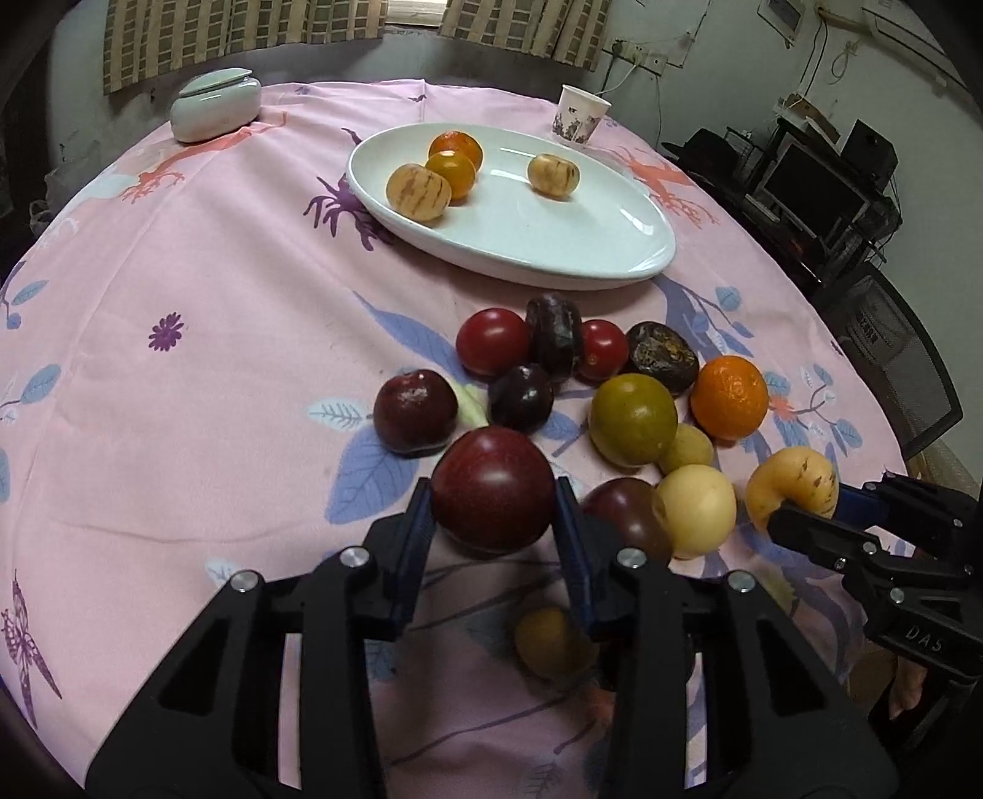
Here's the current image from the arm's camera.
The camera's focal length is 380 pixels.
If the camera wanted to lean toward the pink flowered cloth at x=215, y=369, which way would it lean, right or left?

Left

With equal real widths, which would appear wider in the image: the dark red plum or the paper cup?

The dark red plum

